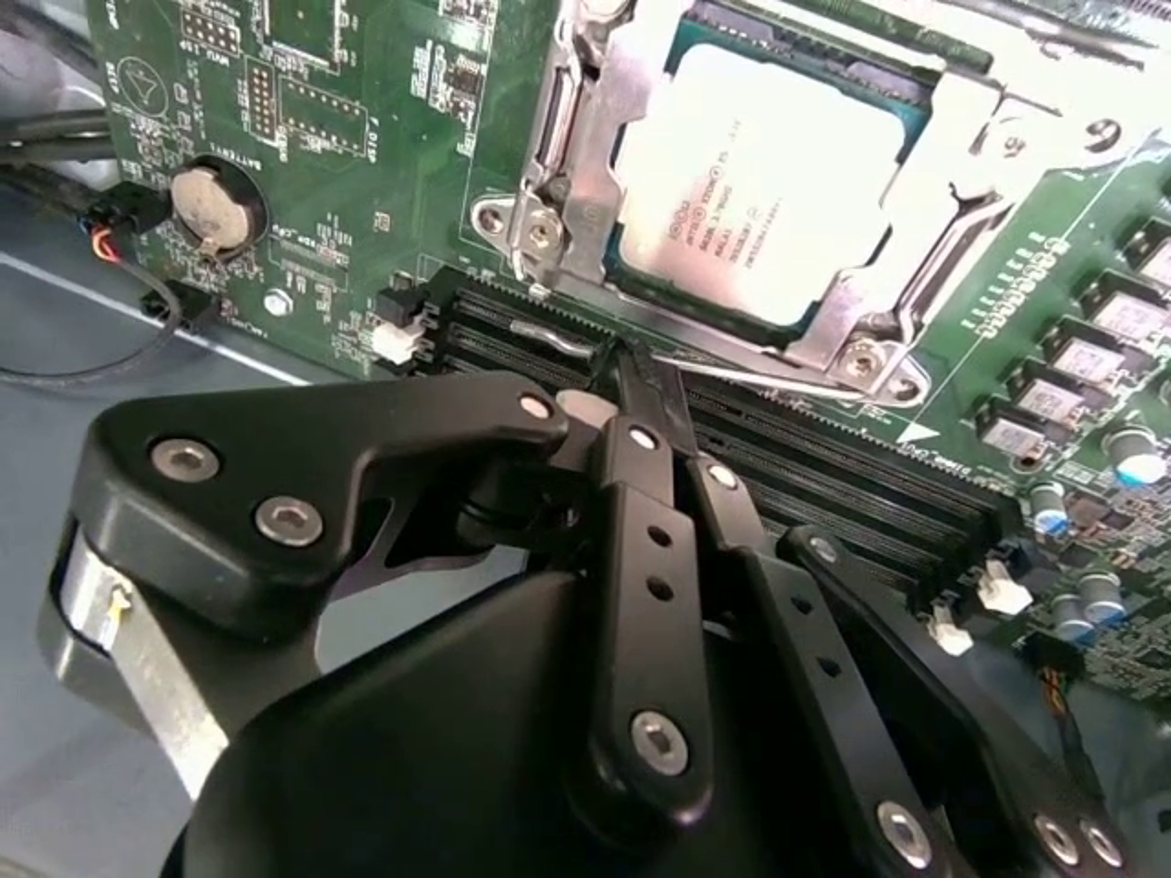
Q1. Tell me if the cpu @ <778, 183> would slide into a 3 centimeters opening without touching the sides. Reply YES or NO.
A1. NO.

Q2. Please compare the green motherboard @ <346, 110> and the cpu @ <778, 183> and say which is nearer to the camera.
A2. The cpu.

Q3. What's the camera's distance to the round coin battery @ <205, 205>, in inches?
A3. 7 inches.

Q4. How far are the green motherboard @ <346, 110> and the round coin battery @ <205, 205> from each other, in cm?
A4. 5 centimeters.

